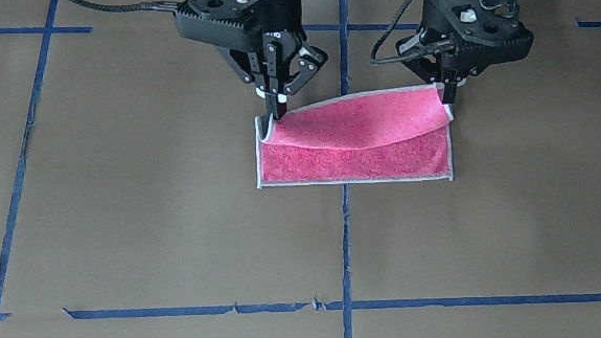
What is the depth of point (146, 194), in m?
0.881
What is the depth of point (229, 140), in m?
0.916
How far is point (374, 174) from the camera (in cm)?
89.3
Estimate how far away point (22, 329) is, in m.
0.808
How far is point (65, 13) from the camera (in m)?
0.976
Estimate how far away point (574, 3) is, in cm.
102.4
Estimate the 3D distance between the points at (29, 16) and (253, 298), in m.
0.513
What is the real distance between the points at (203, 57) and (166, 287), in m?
0.321
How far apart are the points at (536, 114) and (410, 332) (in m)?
0.345
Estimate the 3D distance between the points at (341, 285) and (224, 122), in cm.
26.7
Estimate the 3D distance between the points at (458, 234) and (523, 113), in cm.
20.4
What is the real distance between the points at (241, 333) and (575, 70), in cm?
55.8
